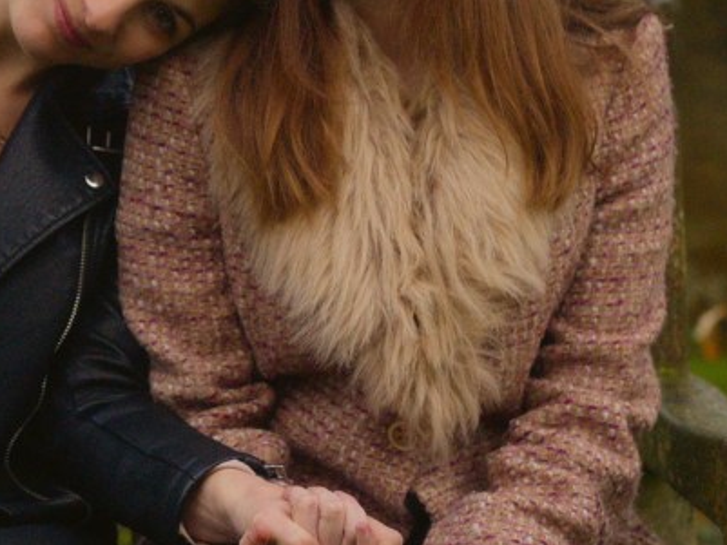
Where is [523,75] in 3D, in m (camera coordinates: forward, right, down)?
(2.80, 0.22, -0.27)

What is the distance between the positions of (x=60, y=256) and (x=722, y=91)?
6.83 m

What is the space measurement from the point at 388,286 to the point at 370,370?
12 cm

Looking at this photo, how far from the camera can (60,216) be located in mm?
2805

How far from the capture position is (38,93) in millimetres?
2856

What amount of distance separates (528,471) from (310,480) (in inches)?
13.0

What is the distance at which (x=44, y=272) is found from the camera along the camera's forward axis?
9.18ft

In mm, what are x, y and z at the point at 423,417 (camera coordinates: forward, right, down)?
(2786, 81, 198)

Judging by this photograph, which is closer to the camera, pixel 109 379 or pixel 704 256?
pixel 109 379

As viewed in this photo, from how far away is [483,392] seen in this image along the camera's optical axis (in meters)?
2.82

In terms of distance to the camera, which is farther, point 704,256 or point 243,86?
point 704,256

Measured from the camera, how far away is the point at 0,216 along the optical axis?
9.12ft

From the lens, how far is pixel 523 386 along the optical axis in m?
2.88

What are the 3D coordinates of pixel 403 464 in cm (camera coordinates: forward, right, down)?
(285, 6, 27)

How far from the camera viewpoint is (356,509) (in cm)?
247

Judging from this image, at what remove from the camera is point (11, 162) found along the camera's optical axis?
9.19 feet

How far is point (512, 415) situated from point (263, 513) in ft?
1.77

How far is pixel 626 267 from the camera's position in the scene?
285 centimetres

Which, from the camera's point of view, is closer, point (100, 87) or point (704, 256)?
point (100, 87)

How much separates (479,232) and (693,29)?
6.79 metres

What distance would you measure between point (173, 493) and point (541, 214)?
634 mm
